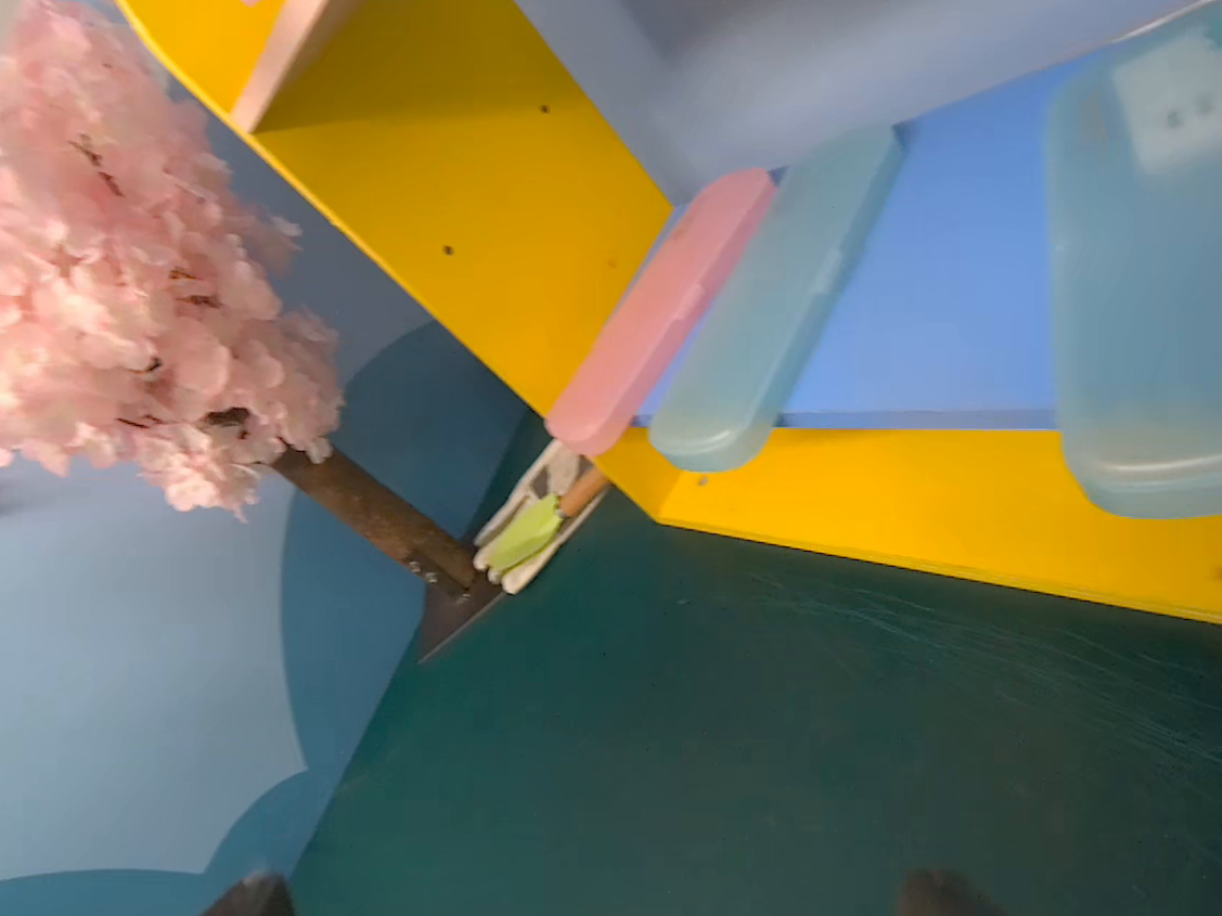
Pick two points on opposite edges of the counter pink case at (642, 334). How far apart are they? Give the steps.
Real span ≈ 21.7 cm
Endpoints: (568, 445), (755, 170)
Span in the image = sqrt((755 - 568)^2 + (445 - 170)^2) = 333 px
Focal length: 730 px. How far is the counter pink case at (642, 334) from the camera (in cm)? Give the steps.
Distance from the camera = focal length * real span / span in the image = 730 * 21.7 / 333 = 47.6 cm
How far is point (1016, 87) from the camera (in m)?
0.375
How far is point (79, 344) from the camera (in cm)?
49.2
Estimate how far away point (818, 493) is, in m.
0.507
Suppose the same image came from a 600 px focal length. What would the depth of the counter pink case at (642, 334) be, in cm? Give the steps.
Distance from the camera = focal length * real span / span in the image = 600 * 21.7 / 333 = 39.1 cm
